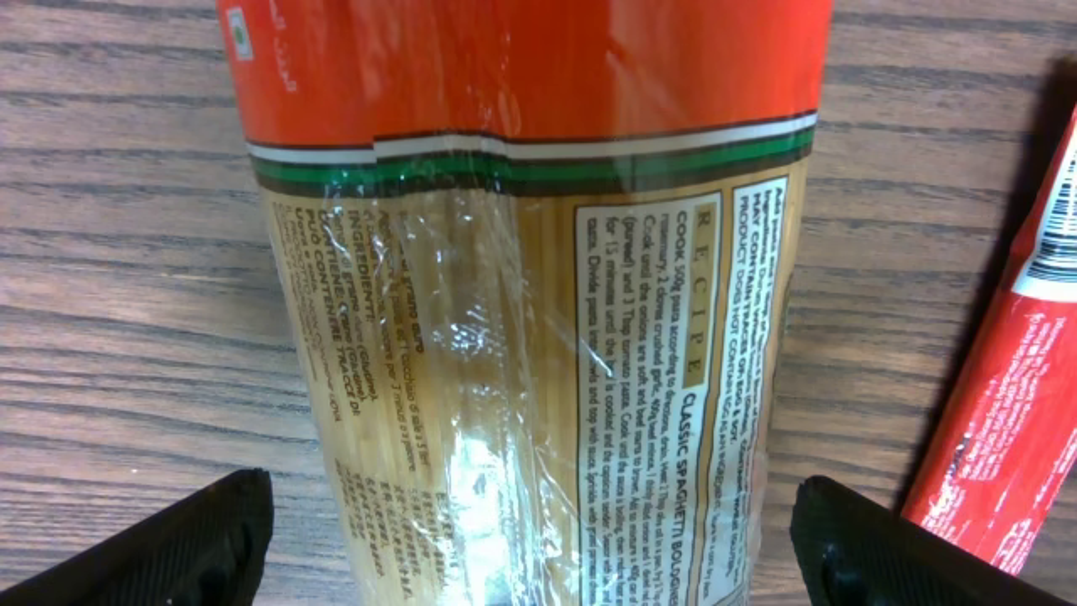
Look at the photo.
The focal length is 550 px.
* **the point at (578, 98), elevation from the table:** 3.8 centimetres
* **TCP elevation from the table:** 2.6 centimetres
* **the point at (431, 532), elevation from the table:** 3.4 centimetres
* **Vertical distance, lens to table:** 10.0 centimetres
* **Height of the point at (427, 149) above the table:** 3.5 centimetres
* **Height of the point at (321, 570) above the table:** 0.0 centimetres
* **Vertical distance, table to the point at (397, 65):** 3.5 centimetres
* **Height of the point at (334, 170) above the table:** 3.3 centimetres
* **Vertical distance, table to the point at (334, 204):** 3.3 centimetres
